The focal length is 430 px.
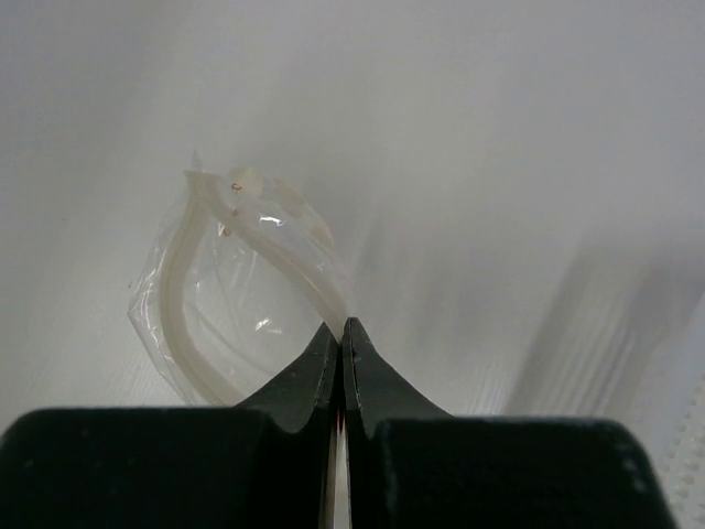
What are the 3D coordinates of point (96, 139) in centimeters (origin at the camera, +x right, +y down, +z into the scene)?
(-22.3, -11.2, 37.1)

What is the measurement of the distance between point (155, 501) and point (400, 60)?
0.380 metres

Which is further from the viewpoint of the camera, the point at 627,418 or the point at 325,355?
the point at 627,418

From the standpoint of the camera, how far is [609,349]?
0.992 feet

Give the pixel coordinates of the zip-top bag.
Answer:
(237,298)

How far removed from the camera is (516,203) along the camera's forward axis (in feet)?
1.068

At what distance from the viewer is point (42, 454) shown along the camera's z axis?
0.104 feet

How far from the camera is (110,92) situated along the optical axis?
378 millimetres

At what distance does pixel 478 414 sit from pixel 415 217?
0.494 ft

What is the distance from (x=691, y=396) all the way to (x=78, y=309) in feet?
1.513

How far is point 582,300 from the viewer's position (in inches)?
12.19

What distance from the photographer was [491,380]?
307 mm

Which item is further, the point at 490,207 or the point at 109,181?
the point at 109,181

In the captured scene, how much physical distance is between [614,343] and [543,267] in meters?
0.071

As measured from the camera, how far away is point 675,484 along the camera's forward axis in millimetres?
285

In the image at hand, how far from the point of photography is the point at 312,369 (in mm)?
97

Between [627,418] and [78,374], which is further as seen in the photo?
[78,374]

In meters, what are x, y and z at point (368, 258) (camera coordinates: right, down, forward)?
(0.012, -0.007, 0.330)
